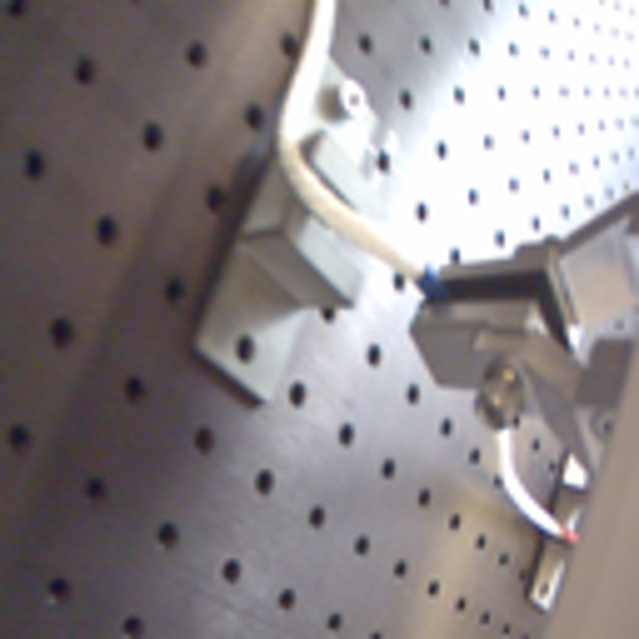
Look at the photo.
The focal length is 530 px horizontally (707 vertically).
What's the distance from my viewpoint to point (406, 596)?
20.8 cm
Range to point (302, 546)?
17.6 cm
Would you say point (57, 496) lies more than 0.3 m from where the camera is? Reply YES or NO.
NO
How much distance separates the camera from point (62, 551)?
12.9 cm
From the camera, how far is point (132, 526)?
14.1 cm
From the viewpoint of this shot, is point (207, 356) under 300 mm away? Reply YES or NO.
YES
